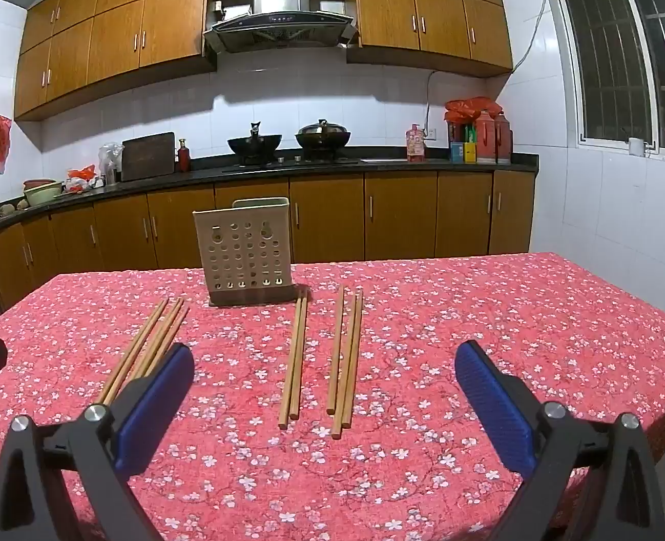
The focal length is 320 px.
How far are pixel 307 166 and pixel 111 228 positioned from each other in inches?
45.01

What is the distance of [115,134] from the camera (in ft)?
5.636

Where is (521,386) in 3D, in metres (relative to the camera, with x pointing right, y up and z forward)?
(0.058, -0.036, 0.080)

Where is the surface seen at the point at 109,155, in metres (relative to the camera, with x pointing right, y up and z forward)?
(-1.536, 0.778, 1.668)

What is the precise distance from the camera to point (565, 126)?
1314 mm

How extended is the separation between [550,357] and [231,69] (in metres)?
2.230

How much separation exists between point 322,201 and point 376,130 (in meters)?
0.831

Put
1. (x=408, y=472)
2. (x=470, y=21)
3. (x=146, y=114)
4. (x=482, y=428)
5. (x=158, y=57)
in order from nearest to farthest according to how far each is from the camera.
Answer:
(x=408, y=472)
(x=482, y=428)
(x=158, y=57)
(x=470, y=21)
(x=146, y=114)

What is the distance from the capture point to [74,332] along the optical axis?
0.345m

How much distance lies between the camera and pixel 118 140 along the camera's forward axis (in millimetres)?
1737

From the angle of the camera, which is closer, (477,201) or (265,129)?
(477,201)

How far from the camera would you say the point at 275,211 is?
0.411m

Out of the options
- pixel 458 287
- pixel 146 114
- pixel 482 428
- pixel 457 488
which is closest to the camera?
pixel 457 488

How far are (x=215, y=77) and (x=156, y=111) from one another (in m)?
0.478

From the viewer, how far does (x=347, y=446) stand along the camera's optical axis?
22.0 centimetres

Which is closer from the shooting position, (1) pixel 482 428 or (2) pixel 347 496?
(2) pixel 347 496

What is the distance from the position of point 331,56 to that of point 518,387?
2.255 m

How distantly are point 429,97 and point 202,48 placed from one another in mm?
1570

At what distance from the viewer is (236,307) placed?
44.3cm

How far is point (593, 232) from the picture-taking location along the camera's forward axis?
4.115ft

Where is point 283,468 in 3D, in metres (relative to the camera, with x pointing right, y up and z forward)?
(-0.036, -0.147, 0.198)

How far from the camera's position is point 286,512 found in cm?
16.2
